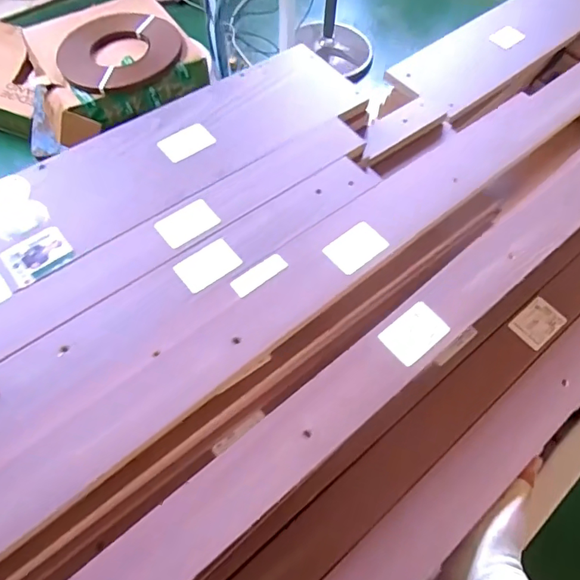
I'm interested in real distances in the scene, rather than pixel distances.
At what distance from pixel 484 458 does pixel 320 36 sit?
231.6 centimetres

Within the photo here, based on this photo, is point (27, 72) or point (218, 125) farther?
point (27, 72)

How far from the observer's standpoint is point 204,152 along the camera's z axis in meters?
0.595

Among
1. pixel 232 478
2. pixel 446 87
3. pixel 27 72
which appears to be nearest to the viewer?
pixel 232 478

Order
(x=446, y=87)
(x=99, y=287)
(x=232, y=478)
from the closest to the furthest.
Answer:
1. (x=232, y=478)
2. (x=99, y=287)
3. (x=446, y=87)

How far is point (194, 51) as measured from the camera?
64.07 inches

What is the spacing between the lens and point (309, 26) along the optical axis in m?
2.276

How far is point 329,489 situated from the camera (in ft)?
1.420

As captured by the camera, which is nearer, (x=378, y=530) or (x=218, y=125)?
(x=378, y=530)

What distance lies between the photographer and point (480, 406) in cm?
48.0

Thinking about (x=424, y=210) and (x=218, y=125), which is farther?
(x=218, y=125)

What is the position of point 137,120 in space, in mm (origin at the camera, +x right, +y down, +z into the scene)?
(-198, -221, 623)

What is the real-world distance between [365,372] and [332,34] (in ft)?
7.519

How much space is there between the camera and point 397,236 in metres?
0.515

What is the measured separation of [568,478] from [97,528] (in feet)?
1.988

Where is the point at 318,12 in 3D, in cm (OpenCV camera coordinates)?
(13.5, -132.6, 225.1)

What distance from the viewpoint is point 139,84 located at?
5.049 ft

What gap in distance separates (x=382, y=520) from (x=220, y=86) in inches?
22.76

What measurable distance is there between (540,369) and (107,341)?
17.86 inches

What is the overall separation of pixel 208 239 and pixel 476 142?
373mm

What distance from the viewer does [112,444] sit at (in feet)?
1.318

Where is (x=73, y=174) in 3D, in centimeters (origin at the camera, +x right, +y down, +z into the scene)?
(-25.7, -13.7, 56.8)

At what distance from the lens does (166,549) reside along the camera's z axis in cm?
36.0
